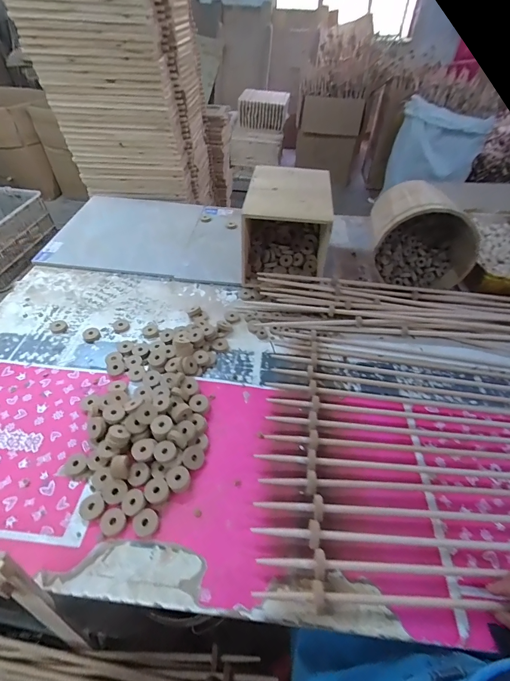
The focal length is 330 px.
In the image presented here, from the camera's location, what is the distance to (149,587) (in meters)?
0.427

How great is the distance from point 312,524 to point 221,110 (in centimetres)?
183.0

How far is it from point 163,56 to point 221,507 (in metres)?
1.324

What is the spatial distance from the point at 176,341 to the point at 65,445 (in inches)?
10.54

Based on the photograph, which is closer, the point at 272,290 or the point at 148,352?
the point at 148,352

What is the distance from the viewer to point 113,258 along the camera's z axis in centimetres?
90.9

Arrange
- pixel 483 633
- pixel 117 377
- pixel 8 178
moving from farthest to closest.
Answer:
pixel 8 178 → pixel 117 377 → pixel 483 633

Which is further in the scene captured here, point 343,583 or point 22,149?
point 22,149

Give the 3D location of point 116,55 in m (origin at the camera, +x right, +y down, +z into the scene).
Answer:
(-0.391, -0.804, 0.919)

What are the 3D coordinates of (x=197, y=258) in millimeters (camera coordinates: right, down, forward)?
(-162, -231, 916)

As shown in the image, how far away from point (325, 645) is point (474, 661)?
172mm

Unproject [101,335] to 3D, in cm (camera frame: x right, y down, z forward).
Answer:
(-34.3, -1.2, 72.6)

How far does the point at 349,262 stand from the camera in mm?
942

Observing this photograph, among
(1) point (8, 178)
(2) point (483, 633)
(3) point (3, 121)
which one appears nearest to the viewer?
(2) point (483, 633)

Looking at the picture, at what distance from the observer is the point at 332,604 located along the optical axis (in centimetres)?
41.0

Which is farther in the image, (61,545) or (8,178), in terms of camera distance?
(8,178)

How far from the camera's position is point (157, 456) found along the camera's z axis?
0.520 metres

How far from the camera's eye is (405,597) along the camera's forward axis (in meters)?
0.417

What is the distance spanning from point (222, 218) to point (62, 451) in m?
0.801

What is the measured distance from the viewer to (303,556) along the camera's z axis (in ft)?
1.487

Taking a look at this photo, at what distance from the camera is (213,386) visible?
2.075 ft

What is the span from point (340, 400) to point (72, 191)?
252.2cm

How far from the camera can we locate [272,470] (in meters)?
0.534
